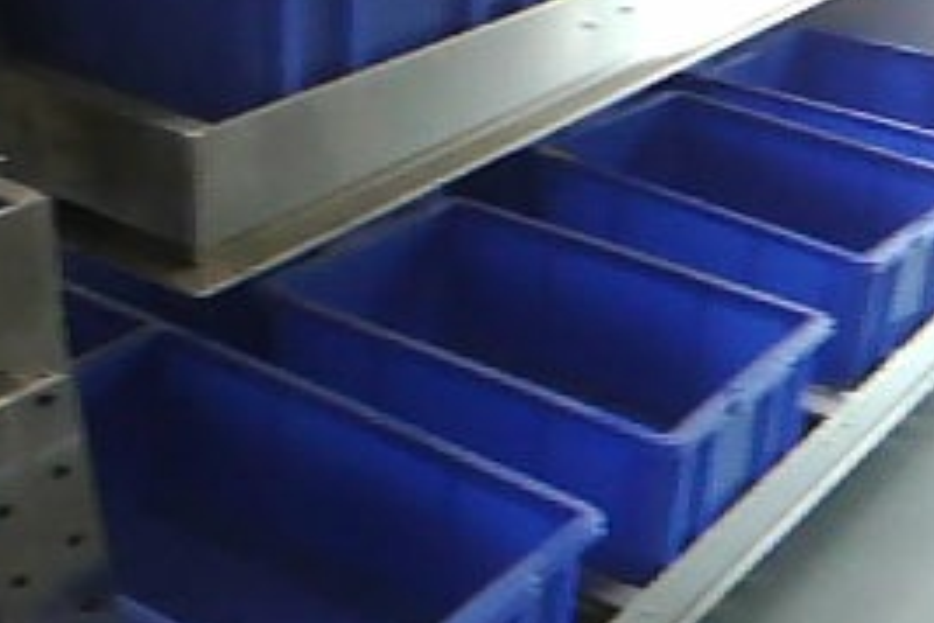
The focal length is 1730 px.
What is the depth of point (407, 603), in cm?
152.3
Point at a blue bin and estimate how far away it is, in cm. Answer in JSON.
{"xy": [627, 379], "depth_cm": 189.1}
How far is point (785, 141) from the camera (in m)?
2.263
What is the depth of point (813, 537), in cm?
215.1
